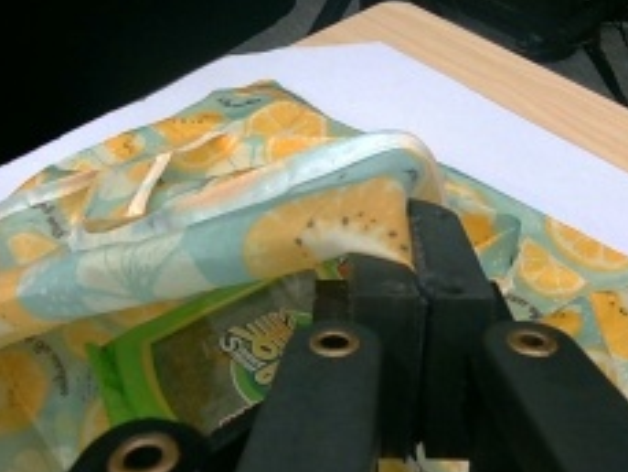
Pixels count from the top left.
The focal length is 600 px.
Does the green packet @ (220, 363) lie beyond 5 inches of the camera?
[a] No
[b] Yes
b
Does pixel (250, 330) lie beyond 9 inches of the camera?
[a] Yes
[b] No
a
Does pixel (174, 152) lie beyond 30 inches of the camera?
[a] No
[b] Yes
a
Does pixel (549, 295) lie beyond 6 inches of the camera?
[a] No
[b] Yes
b
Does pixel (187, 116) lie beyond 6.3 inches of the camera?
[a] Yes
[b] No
a
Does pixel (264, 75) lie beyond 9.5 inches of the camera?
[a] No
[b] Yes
b
